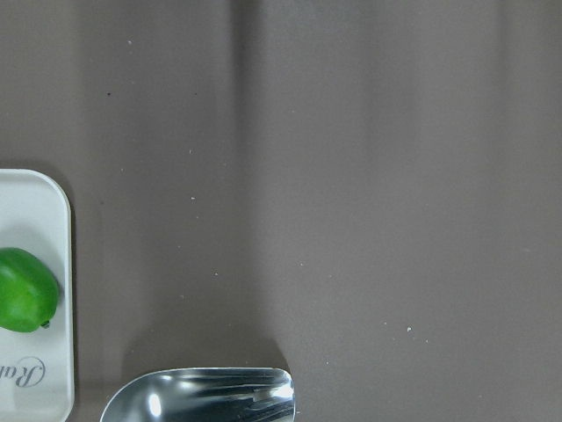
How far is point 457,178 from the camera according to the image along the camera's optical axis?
31.0cm

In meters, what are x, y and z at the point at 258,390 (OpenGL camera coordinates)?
(-0.019, -0.144, -0.323)

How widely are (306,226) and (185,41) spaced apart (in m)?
0.170

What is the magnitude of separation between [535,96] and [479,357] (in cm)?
20.5

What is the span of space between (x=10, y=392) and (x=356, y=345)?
0.294 m

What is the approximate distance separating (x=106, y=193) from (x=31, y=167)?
0.065 meters

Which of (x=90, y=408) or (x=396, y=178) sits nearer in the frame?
(x=396, y=178)

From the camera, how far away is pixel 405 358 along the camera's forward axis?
32.5cm

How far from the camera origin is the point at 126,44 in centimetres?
31.5

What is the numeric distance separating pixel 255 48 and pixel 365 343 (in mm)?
246

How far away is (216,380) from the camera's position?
32.0 cm

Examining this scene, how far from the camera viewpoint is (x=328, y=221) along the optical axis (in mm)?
318

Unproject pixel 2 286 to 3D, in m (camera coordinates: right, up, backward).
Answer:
(-0.200, -0.055, -0.289)

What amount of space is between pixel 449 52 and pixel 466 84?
2.7cm

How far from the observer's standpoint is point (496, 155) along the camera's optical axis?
30.7 cm

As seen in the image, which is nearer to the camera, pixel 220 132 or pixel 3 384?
pixel 220 132

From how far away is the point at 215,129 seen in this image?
0.317 meters

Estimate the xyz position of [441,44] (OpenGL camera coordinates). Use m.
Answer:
(0.118, 0.123, -0.302)

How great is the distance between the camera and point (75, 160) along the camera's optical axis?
1.066 ft

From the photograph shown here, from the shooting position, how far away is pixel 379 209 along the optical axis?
1.035 feet

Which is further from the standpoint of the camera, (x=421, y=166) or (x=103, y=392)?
(x=103, y=392)
